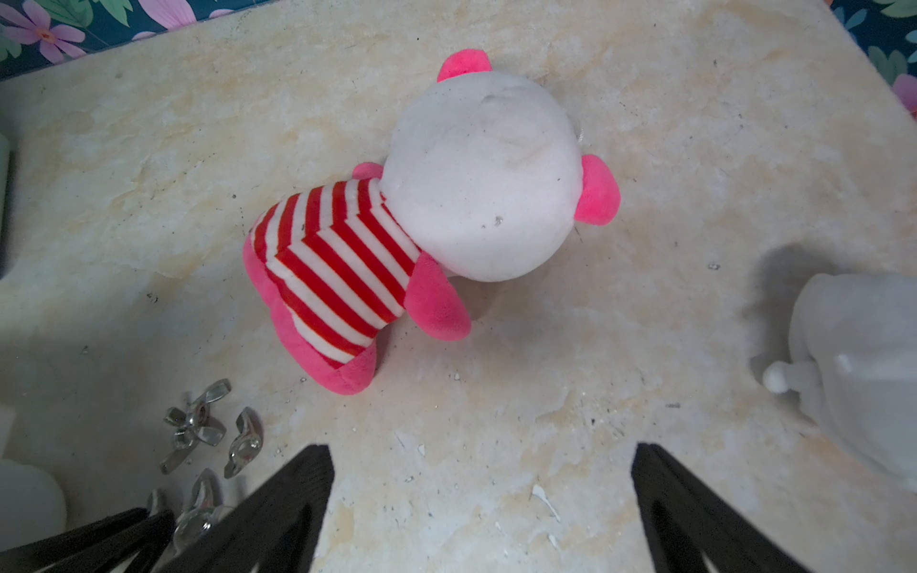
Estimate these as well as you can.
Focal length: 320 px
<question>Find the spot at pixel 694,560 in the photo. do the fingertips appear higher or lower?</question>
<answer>higher</answer>
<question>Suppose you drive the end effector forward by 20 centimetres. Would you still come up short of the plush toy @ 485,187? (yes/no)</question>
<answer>no</answer>
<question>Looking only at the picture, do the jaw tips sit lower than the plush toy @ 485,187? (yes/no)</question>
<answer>yes</answer>
